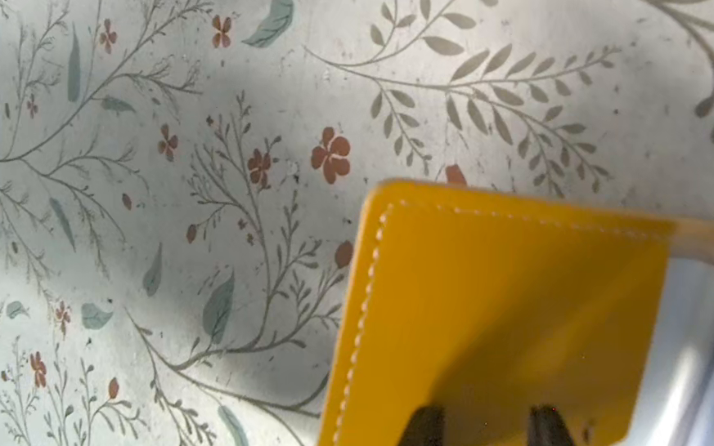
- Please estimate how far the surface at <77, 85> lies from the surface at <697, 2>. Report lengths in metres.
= 0.278
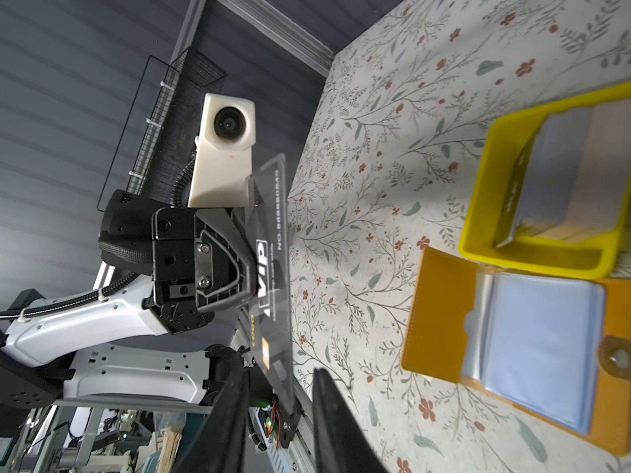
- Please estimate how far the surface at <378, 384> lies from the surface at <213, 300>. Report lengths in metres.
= 0.265
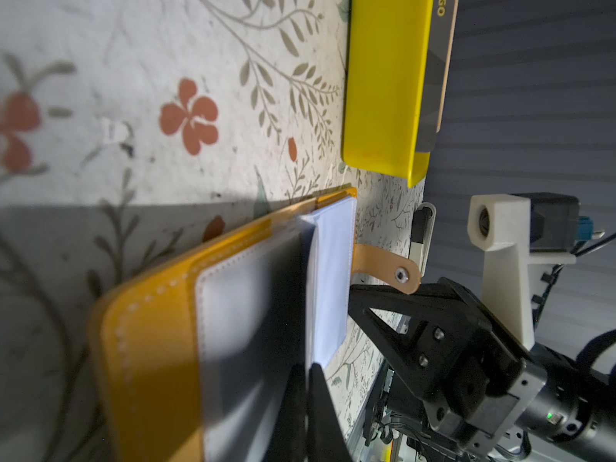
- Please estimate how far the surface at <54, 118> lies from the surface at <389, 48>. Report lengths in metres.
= 0.132
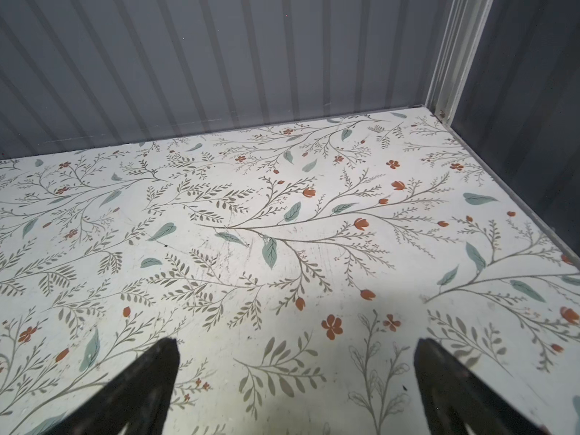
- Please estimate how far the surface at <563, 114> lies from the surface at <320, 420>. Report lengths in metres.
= 0.349
